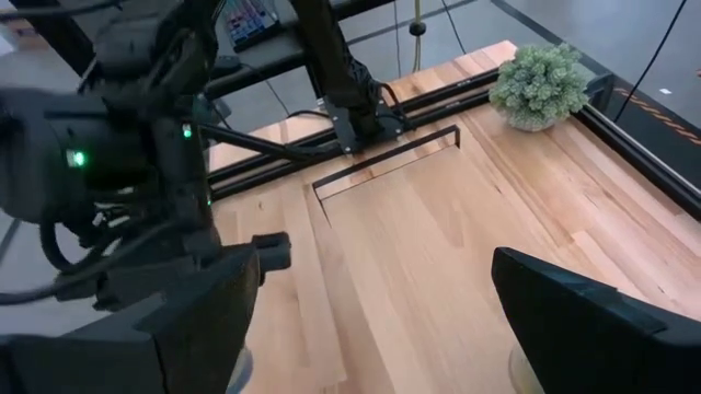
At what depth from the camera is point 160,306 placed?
67 mm

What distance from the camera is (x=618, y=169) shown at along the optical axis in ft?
1.860

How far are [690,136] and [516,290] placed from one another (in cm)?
206.4

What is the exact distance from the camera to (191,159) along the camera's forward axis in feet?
0.876

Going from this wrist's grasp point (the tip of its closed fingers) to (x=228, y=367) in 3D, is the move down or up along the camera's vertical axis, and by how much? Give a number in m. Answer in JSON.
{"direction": "down", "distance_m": 0.022}

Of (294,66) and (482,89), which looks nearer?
(482,89)

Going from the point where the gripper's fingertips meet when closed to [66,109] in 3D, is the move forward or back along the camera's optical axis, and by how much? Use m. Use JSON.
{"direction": "forward", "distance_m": 0.090}

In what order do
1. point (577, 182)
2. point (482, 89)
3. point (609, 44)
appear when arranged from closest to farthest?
point (577, 182), point (482, 89), point (609, 44)

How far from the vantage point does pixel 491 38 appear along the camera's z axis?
93.33 inches

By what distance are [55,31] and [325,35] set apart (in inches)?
13.88

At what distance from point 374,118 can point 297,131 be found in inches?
7.98

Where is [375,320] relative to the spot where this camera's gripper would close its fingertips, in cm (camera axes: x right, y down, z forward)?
(1.8, 10.2, 24.6)

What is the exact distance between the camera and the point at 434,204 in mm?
427

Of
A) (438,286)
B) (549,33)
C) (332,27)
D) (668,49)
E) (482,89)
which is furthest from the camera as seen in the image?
(549,33)

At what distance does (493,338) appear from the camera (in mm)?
320

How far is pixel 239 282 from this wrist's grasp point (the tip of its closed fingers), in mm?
43

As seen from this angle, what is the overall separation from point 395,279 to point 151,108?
0.897 feet

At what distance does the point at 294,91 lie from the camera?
2.194 m

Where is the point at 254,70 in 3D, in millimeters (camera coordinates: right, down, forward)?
(-243, -340, 930)

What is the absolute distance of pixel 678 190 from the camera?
50.6 centimetres

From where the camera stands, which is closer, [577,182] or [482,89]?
[577,182]

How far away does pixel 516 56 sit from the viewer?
0.612m

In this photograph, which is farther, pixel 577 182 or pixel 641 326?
pixel 577 182

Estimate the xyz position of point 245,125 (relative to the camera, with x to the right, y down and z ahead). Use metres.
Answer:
(-0.586, -0.431, 2.052)

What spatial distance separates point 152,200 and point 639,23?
2895 mm

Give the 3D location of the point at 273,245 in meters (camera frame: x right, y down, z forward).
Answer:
(-0.058, 0.036, 0.279)

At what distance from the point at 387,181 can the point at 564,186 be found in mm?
317
